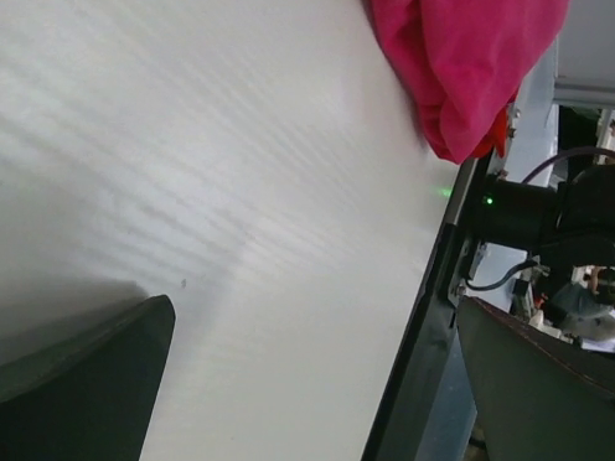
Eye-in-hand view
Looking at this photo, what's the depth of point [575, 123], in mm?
3119mm

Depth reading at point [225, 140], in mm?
164mm

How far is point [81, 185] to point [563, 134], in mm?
3592mm

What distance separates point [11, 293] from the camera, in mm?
112mm

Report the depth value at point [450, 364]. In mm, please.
544mm

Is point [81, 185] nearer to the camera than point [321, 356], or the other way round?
Point [81, 185]

